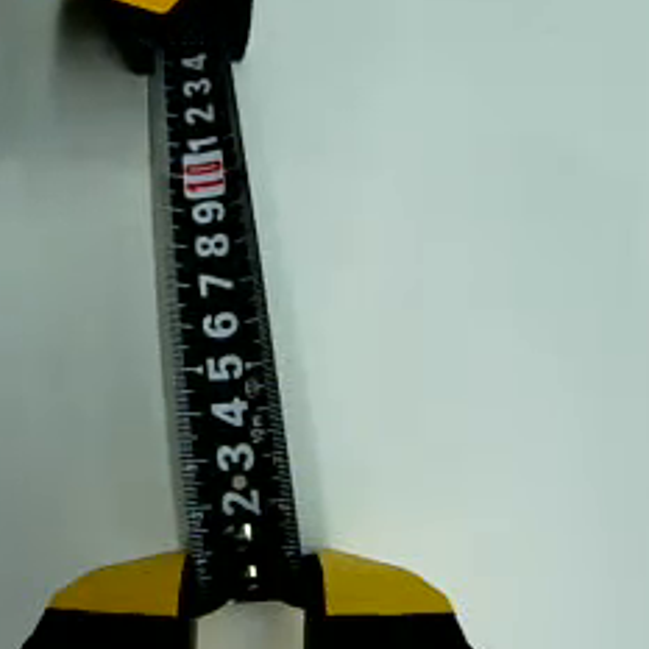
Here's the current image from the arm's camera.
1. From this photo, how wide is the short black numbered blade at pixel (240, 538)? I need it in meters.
0.022 m.
